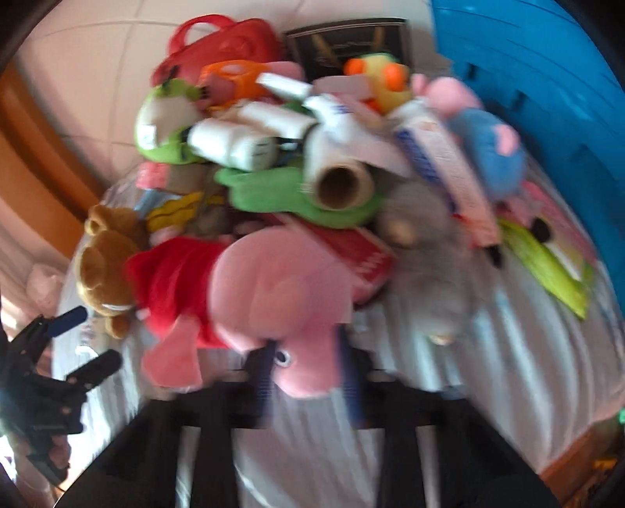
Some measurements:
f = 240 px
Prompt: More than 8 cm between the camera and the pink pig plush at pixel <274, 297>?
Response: yes

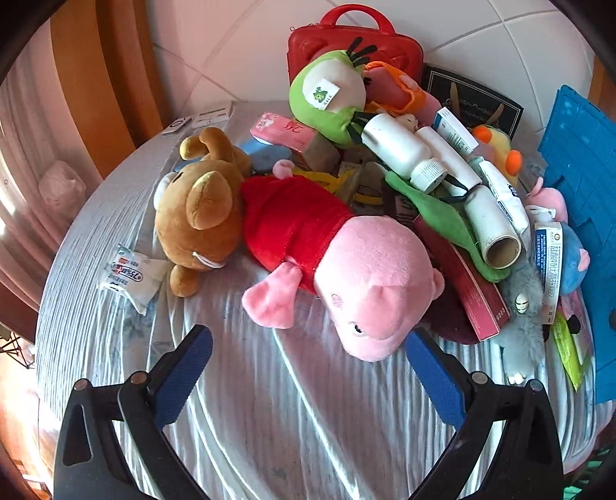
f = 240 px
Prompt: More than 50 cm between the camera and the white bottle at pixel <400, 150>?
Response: no

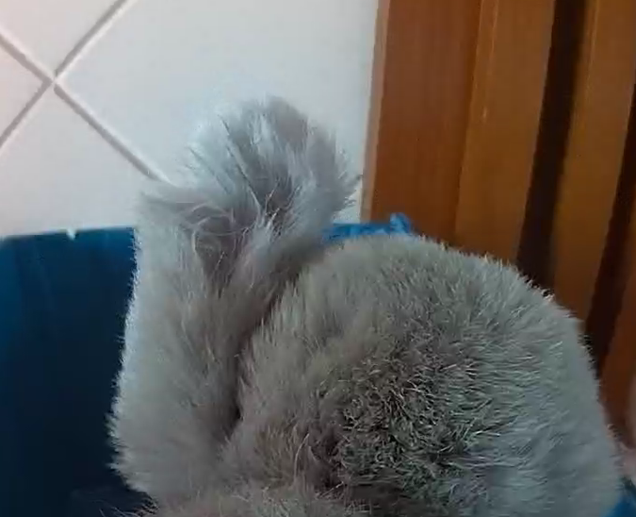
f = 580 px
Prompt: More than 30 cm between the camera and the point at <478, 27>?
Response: yes

